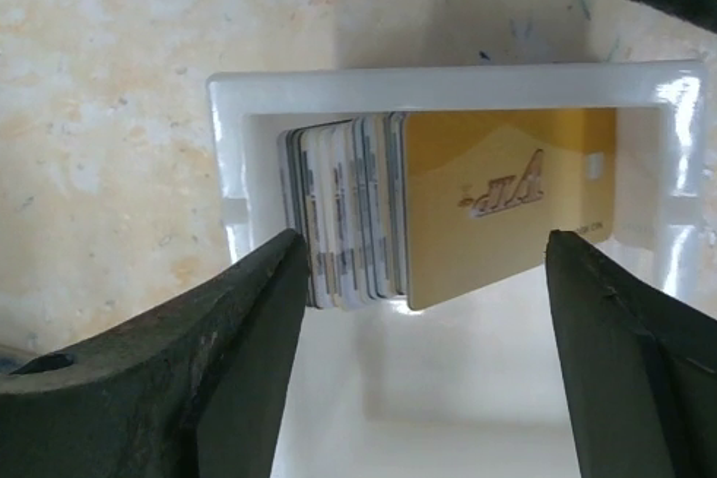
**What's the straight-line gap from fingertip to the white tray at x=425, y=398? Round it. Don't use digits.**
fourteen centimetres

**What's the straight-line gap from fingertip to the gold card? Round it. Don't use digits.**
five centimetres

